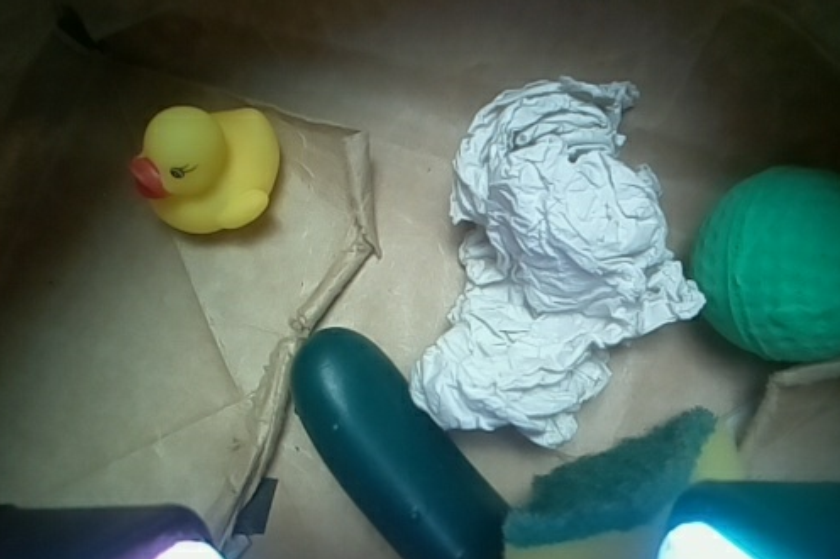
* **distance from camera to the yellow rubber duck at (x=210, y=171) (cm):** 12.5
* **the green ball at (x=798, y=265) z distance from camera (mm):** 101
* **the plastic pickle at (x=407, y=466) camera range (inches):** 4.6
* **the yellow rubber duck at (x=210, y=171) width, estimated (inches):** 1.3
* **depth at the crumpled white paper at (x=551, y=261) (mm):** 107
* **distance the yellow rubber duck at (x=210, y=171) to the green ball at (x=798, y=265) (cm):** 12.3
